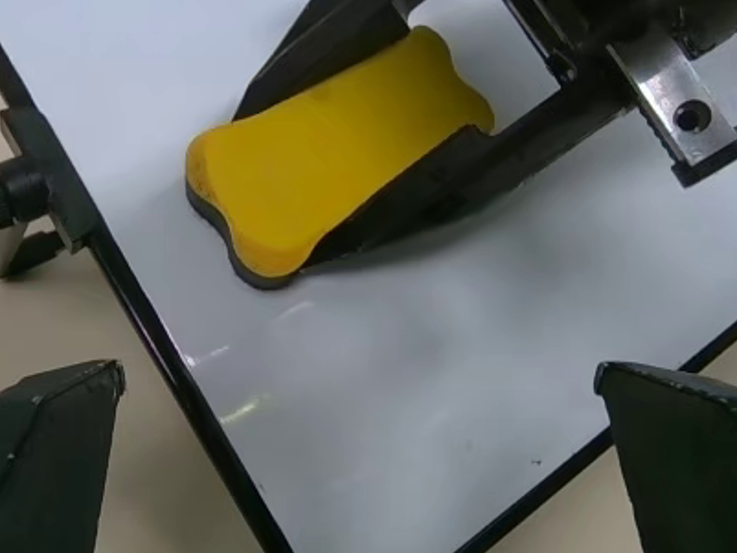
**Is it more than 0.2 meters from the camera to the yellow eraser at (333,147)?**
no

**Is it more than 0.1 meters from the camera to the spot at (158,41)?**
yes

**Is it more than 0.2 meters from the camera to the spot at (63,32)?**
no

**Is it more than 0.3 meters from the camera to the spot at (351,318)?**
no

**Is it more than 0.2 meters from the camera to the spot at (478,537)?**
no

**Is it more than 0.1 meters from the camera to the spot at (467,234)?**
yes

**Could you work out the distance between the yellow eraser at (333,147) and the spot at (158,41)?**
0.054 meters

